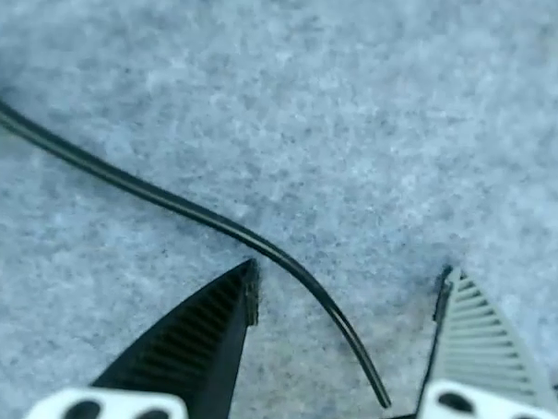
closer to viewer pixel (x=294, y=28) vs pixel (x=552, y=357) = Pixel (x=294, y=28)
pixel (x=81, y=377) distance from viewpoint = 13 centimetres
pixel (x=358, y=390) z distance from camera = 13 centimetres
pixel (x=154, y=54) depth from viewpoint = 9 centimetres
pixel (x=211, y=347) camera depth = 9 centimetres
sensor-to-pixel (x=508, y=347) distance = 9 centimetres
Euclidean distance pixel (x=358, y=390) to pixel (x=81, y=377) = 9 centimetres
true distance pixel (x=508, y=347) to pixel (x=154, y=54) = 10 centimetres
